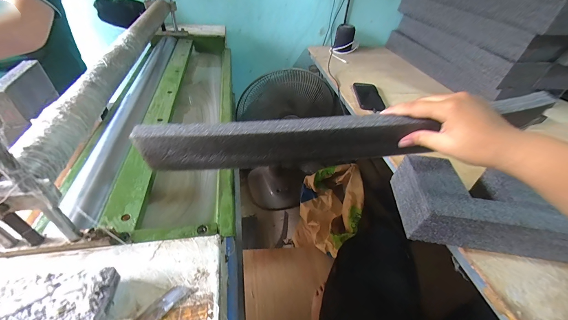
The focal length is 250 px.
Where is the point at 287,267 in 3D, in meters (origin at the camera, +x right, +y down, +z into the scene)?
(0.013, 0.448, 1.024)

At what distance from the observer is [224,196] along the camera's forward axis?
1.445 ft

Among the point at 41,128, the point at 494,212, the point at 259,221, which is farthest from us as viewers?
the point at 259,221

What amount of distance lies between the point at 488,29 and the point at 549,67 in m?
0.235

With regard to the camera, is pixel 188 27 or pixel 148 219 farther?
pixel 188 27

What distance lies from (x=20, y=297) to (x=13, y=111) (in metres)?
0.410

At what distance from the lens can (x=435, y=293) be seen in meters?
0.601

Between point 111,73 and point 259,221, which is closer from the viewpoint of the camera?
point 111,73

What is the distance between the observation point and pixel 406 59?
1.216 metres

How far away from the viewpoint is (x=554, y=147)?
283 millimetres

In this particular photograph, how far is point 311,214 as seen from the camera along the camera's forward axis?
44.53 inches

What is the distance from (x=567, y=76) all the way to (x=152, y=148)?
1.257 metres

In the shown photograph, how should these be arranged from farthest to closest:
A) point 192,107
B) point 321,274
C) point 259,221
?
1. point 259,221
2. point 321,274
3. point 192,107

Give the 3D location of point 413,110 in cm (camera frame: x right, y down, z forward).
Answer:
(17.6, -6.6, 33.3)

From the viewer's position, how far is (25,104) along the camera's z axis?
0.485 m

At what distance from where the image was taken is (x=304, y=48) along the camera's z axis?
4.074 ft

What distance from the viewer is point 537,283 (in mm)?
407

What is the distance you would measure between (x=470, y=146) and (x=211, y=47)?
97.4 cm

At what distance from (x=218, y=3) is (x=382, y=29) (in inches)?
31.73

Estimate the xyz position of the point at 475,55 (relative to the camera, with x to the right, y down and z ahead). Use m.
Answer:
(0.698, -0.381, 0.898)

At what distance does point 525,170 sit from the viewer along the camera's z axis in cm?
29.1

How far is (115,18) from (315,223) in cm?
113.4

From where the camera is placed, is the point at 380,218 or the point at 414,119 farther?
the point at 380,218
